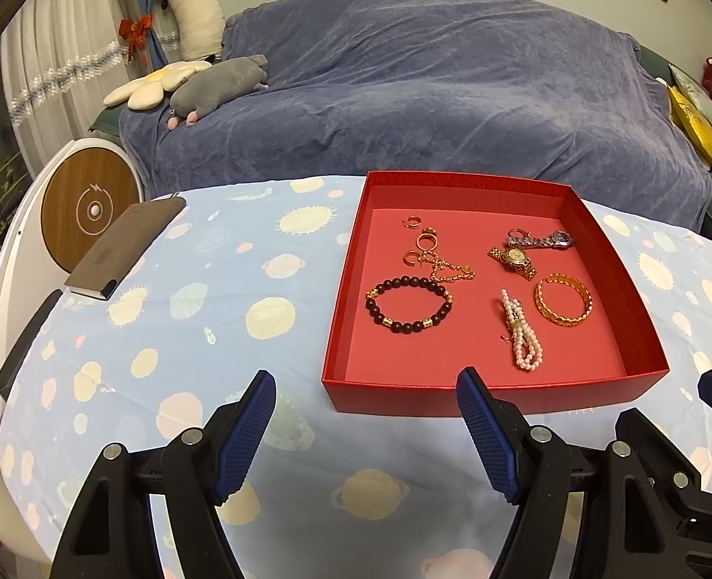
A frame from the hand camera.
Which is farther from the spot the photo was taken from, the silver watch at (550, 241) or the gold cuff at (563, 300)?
the silver watch
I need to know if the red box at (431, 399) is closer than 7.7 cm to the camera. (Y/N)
N
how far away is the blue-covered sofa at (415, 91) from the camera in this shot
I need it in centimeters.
75.1 cm
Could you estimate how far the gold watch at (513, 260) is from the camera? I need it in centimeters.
25.1 cm
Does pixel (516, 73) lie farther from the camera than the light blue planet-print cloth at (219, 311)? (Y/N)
Y
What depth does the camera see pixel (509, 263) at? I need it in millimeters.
259 mm
